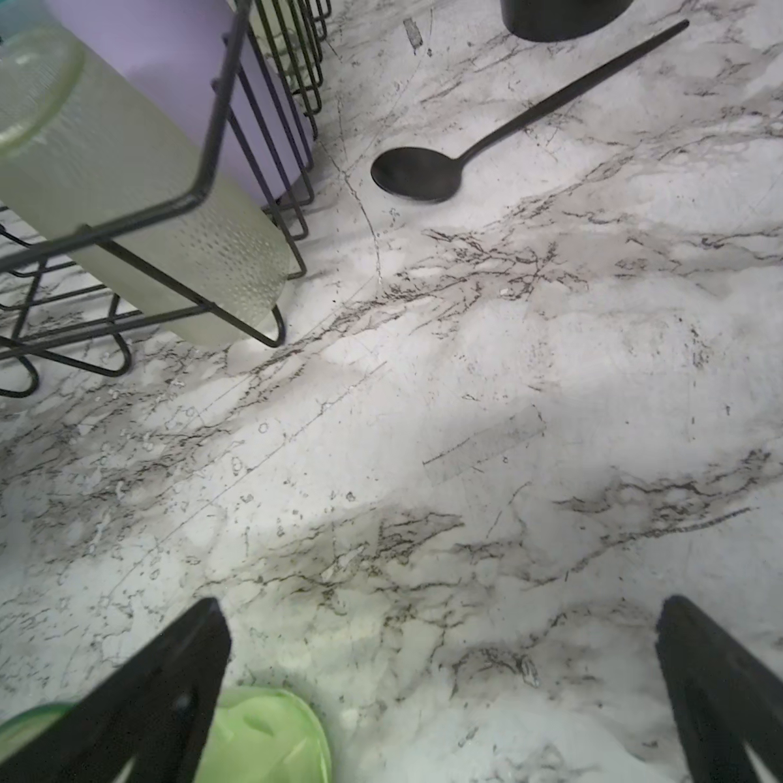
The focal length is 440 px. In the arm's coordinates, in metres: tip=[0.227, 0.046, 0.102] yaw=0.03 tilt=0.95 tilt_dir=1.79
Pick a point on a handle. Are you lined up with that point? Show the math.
Handle: pixel (590, 79)
Going straight down, the gripper lands at: (502, 624)
Offset right in the image: about 0.070 m
Offset up in the image: about 0.269 m
Image right, in the arm's axes = (cos(yaw), sin(yaw)) = (cos(0.03), sin(0.03)) = (1.000, 0.030)
Image up, in the arm's axes = (-sin(yaw), cos(yaw)) = (-0.030, 1.000)
Move = offset right * image right + offset up * image up = 0.070 * (1.000, 0.030) + 0.269 * (-0.030, 1.000) = (0.062, 0.271) m
Target = tip + move = (0.227, 0.046) + (0.062, 0.271) = (0.289, 0.317) m
Distance to move = sqrt(0.062^2 + 0.271^2) = 0.278 m
Lined up (within 0.02 m)? 0.278 >= 0.02, so no
